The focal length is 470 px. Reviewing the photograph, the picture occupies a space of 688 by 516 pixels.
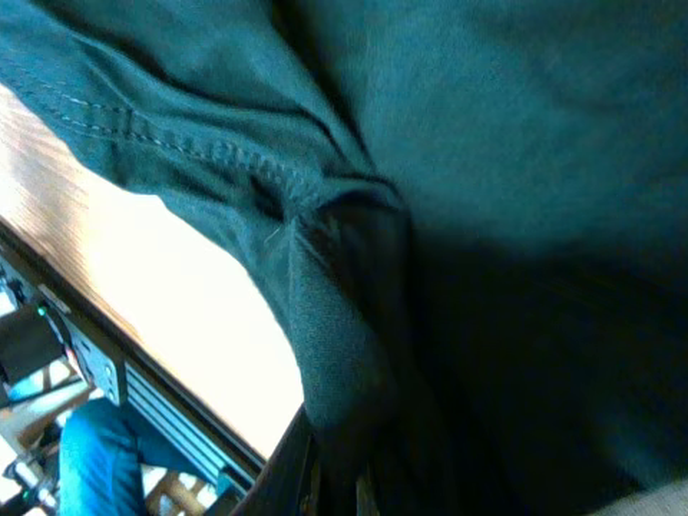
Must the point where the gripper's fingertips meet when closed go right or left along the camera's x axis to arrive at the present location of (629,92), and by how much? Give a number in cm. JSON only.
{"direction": "right", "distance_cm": 8.3}

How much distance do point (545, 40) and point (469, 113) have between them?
3.0cm

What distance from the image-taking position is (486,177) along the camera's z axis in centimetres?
16.2

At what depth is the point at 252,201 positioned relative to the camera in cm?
21.7

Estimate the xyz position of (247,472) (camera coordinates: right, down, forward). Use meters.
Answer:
(-0.075, 0.166, 0.358)

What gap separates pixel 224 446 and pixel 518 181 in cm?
31.9

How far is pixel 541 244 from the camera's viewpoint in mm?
162

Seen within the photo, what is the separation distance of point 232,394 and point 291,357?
93 millimetres

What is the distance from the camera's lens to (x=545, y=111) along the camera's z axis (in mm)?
144

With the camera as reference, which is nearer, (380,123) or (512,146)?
(512,146)

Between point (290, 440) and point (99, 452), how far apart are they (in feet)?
3.46

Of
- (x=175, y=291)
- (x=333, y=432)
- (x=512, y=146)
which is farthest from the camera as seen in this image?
(x=175, y=291)

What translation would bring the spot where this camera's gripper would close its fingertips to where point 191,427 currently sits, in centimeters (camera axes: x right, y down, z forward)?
(-12.5, 10.6, 28.8)

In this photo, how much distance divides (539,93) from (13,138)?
0.43 m

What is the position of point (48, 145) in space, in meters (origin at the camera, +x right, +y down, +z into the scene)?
(-0.235, -0.090, 0.363)

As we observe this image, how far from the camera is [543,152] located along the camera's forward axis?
0.15 meters

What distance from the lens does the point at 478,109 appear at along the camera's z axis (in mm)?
155

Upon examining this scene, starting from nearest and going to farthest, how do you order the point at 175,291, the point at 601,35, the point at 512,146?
the point at 601,35
the point at 512,146
the point at 175,291

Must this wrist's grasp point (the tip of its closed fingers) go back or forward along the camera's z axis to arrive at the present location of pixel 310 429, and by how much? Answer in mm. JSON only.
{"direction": "back", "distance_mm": 18}

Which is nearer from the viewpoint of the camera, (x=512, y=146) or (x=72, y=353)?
(x=512, y=146)

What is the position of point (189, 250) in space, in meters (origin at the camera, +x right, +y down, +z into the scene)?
(-0.102, -0.005, 0.305)

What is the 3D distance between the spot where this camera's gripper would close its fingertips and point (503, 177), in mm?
106

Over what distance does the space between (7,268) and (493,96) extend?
1.656 feet

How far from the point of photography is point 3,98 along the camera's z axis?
37.4cm

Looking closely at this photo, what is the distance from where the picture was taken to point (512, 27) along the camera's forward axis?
0.14 meters

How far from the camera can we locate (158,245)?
32.7 cm

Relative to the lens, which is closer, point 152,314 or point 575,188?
point 575,188
